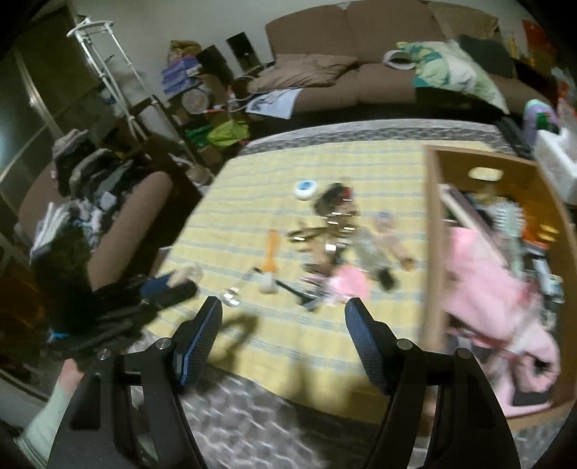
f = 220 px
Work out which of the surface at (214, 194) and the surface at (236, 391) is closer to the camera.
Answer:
the surface at (236, 391)
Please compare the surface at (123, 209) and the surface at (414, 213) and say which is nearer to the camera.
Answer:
the surface at (414, 213)
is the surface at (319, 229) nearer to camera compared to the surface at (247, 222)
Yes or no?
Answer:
yes
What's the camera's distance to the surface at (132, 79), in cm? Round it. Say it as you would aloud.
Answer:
one hundred twelve centimetres
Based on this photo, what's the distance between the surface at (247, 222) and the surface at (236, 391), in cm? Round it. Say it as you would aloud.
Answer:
thirty-one centimetres
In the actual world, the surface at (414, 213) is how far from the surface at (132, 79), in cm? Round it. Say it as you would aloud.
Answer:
two hundred six centimetres
